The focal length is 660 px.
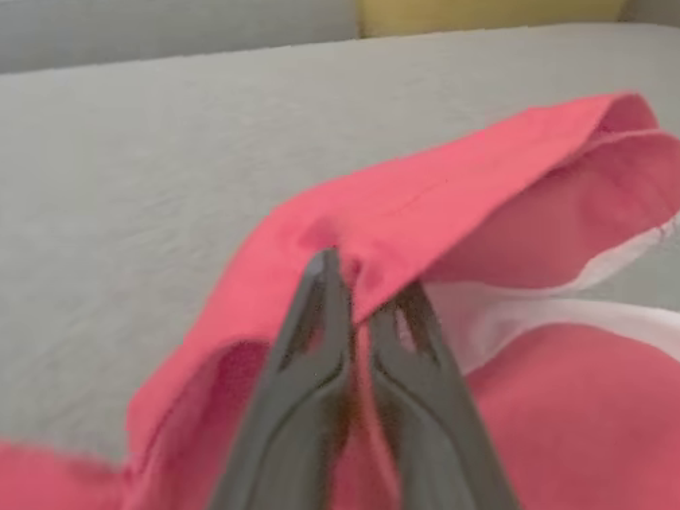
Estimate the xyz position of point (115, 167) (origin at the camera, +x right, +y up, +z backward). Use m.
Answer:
(-0.090, 0.036, -0.265)

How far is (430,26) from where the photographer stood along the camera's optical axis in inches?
24.31

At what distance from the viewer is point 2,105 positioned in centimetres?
28.6

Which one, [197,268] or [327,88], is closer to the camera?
[197,268]

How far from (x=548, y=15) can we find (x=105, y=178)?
54.2 cm

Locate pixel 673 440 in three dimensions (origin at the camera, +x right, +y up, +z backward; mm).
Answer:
(76, -42, -150)

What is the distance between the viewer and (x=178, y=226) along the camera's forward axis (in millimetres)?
246

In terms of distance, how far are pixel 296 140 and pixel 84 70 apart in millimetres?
113

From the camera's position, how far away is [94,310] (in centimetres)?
21.2

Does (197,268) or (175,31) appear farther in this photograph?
(175,31)

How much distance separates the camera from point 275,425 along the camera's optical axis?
7.3 cm

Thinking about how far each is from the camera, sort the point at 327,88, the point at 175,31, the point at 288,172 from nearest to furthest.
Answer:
the point at 288,172, the point at 327,88, the point at 175,31

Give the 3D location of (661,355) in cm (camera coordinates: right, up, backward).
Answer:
(7.9, -2.5, -16.0)

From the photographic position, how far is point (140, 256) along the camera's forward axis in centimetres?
23.3

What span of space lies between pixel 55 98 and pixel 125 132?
1.62 inches

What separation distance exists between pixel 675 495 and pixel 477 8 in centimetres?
54.8

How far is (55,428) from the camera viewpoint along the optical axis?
18.3 cm

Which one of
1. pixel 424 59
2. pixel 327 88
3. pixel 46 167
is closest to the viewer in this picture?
pixel 46 167

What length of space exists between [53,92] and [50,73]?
0.058 ft

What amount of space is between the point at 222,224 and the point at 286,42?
0.358 m

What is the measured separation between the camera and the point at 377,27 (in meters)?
0.653

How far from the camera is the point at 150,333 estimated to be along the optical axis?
210 millimetres
